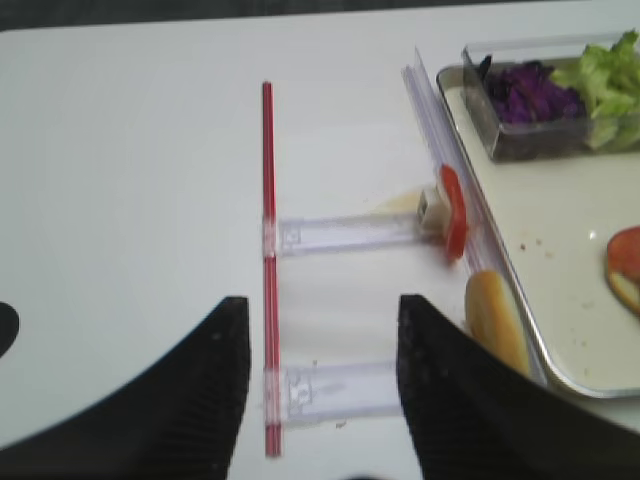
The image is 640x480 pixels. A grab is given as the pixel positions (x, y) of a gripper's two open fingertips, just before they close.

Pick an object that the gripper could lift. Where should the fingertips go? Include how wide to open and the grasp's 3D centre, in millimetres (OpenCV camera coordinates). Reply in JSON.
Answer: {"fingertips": [[408, 217], [469, 216]], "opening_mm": 50, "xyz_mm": [97, 0, 403]}

